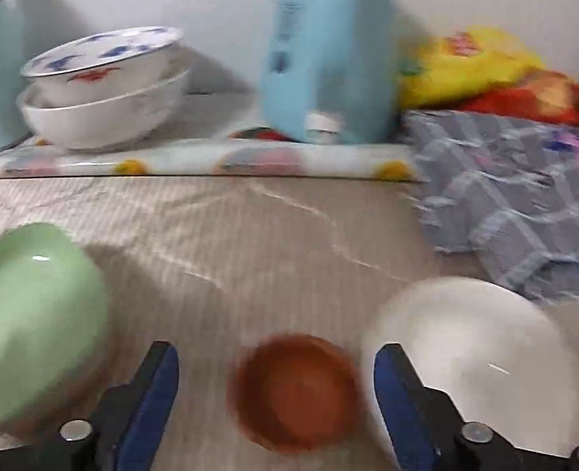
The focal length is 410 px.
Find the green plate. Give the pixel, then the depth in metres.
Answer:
[18,325], 0.241 metres

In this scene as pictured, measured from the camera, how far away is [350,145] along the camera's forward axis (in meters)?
0.39

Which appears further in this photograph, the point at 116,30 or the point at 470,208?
the point at 116,30

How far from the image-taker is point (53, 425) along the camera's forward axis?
203 millimetres

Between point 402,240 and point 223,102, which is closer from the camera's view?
point 402,240

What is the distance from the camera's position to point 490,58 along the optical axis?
1.287 feet

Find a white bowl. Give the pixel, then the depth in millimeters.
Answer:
(476, 359), 223 millimeters

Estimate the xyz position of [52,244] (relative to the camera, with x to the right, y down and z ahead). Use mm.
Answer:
(-173, 6, 266)

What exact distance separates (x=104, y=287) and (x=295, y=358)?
4.77 inches

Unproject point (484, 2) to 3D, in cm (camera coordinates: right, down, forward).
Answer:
(25.7, -30.7, 43.6)

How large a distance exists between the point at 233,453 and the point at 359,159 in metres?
0.27

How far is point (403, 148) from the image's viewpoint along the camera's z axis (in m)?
0.38

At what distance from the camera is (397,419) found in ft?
0.30

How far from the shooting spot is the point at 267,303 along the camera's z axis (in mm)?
283

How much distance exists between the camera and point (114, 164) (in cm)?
36.9

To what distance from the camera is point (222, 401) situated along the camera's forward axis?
22.9 cm

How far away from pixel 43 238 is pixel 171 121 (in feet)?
0.78

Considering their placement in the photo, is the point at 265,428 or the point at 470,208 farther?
the point at 470,208

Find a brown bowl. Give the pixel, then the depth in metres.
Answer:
(299,392), 0.227 metres

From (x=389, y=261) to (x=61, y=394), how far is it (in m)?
0.25
